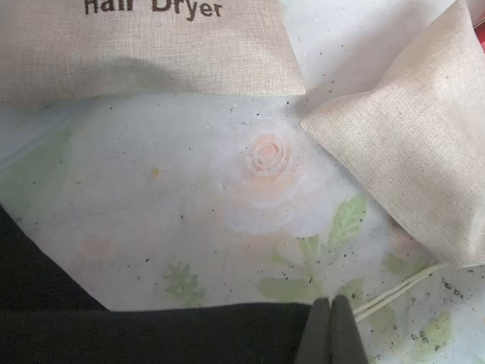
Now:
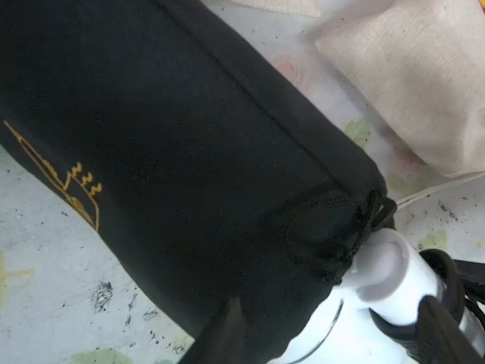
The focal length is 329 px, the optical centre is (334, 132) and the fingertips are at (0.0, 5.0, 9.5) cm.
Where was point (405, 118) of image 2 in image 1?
[403, 206]
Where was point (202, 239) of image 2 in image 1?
out of view
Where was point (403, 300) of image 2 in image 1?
out of view
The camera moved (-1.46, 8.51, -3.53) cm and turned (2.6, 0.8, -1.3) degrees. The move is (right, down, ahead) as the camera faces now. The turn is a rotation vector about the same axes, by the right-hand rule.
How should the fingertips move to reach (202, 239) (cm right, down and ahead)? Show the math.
In image 1: out of view, so can't triangulate
Depth by eye ≈ 14.2 cm
Right of the camera ≈ -5.7 cm
Down from the camera ≈ 4.3 cm
Offset = (right, down, depth) − fingertips = (-5.7, 4.3, 14.2) − (0.0, 5.0, 9.5) = (-5.7, -0.7, 4.7) cm
Between the fingers? no
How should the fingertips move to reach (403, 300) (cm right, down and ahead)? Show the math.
In image 1: out of view, so can't triangulate
Depth by eye ≈ 14.6 cm
Right of the camera ≈ 3.1 cm
Down from the camera ≈ 7.0 cm
Offset = (right, down, depth) − fingertips = (3.1, 7.0, 14.6) − (0.0, 5.0, 9.5) = (3.1, 2.0, 5.1) cm
Between the fingers? no
